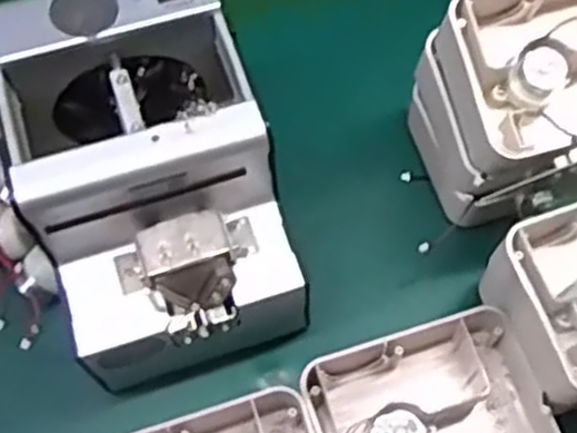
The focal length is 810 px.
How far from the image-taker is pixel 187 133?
401mm

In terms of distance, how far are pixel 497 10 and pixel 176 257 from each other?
0.23 metres

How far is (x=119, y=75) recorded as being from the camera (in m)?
0.43

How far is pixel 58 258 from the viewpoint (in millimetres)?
438

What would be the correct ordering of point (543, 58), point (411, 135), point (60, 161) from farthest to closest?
point (411, 135)
point (543, 58)
point (60, 161)

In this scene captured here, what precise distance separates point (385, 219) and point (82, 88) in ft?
0.72

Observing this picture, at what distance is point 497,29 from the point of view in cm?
47.0

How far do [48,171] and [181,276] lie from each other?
8.3 cm

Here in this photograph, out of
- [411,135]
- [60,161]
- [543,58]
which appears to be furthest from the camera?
[411,135]

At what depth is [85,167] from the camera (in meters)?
0.40

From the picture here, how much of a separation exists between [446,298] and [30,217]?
25.8 cm

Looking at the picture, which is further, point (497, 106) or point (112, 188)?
point (497, 106)

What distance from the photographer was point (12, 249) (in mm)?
502

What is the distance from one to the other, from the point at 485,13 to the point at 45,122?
254 millimetres

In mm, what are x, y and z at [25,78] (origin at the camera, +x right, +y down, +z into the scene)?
(-139, -73, 441)

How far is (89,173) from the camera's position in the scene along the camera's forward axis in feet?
1.30

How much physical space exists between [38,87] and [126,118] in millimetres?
62

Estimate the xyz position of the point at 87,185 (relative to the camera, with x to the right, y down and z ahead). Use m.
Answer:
(-0.095, -0.015, 0.393)

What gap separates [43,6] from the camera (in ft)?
1.41

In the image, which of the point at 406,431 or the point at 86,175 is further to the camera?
the point at 406,431

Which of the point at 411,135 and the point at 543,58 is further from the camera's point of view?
the point at 411,135

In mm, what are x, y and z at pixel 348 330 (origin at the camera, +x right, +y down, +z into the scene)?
(38, 71, 508)

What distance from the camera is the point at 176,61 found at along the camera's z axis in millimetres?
469
